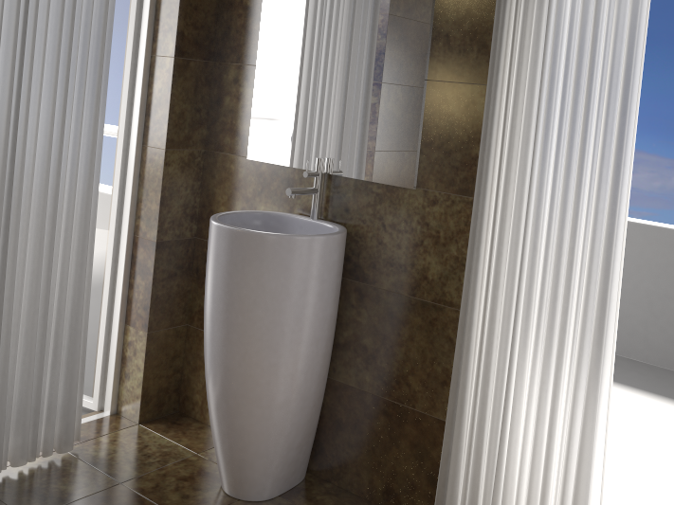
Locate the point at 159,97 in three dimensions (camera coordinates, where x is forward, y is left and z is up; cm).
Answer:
(315, 69, 60)

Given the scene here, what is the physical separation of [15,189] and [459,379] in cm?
152

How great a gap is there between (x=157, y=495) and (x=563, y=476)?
1.29 m

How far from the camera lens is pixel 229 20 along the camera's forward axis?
3.16 meters

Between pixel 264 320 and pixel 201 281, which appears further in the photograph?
pixel 201 281

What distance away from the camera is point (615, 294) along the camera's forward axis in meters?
2.32

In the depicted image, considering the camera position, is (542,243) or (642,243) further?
(642,243)

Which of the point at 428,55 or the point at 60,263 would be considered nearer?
the point at 428,55

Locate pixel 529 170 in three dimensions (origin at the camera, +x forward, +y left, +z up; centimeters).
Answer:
(243, -57, 25)

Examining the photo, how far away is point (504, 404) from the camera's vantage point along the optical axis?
252 cm

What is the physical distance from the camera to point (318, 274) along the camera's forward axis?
2651 millimetres

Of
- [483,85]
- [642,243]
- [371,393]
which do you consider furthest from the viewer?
[642,243]

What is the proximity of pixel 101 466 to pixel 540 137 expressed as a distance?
6.10 ft

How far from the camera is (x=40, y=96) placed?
8.68ft

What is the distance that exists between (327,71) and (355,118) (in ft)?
0.70

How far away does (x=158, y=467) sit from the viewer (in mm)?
3032

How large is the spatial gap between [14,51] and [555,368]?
6.22 ft

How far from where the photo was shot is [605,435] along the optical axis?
2.39 metres

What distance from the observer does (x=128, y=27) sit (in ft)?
10.4

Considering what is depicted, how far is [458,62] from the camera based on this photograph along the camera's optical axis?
2549 mm

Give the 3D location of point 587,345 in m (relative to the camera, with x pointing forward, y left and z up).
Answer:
(2.37, -0.71, -0.26)

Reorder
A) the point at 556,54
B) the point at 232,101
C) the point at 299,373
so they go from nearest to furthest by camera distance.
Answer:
the point at 556,54 < the point at 299,373 < the point at 232,101

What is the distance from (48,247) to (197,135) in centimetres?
76
